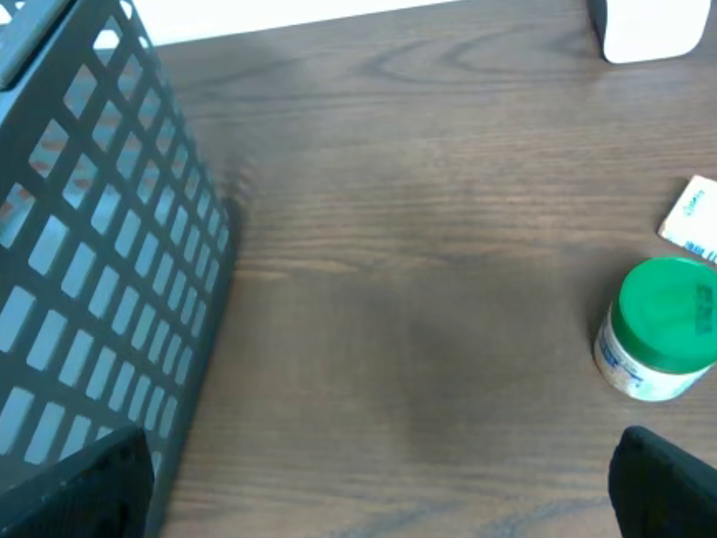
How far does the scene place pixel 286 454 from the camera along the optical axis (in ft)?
1.278

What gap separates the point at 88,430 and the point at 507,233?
0.327 m

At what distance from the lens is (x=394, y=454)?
374 millimetres

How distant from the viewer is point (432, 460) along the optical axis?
1.205 ft

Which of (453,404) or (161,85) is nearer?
(161,85)

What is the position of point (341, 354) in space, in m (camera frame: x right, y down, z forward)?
(-0.013, 0.066, 0.419)

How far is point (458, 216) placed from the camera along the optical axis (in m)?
0.460

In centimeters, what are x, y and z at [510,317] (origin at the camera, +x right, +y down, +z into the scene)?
(11.6, 3.7, 40.6)

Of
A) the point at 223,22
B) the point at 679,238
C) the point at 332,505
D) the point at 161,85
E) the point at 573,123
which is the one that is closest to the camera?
the point at 161,85

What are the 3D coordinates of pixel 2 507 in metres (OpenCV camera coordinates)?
(-0.044, 0.029, 0.067)

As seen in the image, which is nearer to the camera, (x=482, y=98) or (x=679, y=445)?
(x=679, y=445)

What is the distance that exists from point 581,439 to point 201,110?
49.1 centimetres

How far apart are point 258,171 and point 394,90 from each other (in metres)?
0.162

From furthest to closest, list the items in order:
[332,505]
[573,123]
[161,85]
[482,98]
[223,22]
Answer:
[223,22] > [482,98] > [573,123] > [332,505] > [161,85]

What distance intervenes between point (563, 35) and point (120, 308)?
492 mm

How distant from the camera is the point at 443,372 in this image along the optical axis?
39.6cm

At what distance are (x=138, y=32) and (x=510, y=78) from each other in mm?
358

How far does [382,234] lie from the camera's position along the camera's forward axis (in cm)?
46.6

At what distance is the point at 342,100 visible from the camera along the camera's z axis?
557mm

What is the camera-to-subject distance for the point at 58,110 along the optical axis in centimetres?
23.6

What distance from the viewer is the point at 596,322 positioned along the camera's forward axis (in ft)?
1.280

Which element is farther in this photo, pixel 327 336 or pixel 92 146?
pixel 327 336

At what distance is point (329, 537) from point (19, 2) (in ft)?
1.305
